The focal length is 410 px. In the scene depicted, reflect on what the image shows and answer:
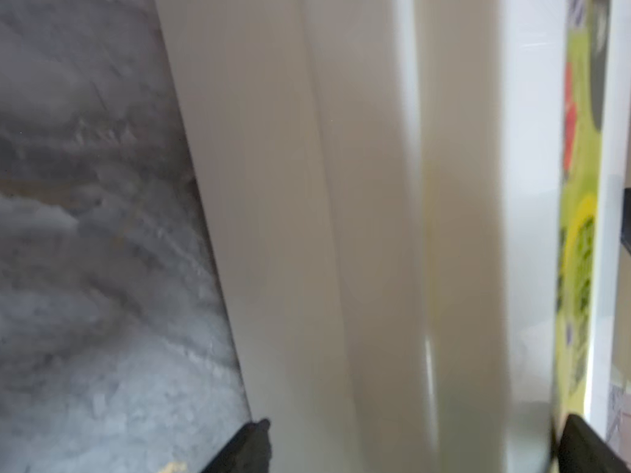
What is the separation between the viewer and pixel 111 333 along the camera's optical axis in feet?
0.394

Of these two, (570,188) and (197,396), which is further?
(197,396)

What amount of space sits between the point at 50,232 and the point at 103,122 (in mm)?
26

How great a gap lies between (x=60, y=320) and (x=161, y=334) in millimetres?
23

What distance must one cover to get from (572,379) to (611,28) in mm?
75

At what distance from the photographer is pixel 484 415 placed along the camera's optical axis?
7.2cm

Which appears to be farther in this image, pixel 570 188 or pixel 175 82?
pixel 175 82

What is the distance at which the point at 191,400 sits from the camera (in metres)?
0.135

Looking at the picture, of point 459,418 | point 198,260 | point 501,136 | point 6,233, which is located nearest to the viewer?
point 501,136

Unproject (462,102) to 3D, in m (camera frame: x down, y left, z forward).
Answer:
(-0.018, -0.021, 0.055)

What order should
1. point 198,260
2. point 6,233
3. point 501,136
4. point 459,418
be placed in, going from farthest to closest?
1. point 198,260
2. point 6,233
3. point 459,418
4. point 501,136

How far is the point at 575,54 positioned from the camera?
0.062 meters

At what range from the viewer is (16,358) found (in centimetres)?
11.0

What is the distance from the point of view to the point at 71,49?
0.106 m

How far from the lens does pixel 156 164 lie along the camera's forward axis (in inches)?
4.71

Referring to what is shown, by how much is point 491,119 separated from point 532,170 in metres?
0.014

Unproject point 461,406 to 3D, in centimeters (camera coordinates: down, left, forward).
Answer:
(3.0, -2.7, 7.4)

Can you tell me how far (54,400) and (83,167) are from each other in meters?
0.051

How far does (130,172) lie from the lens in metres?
0.116

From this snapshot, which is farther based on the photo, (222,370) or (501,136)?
(222,370)

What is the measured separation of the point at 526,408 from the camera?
0.073 metres

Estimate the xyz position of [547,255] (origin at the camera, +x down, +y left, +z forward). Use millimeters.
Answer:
(4, -43, 69)
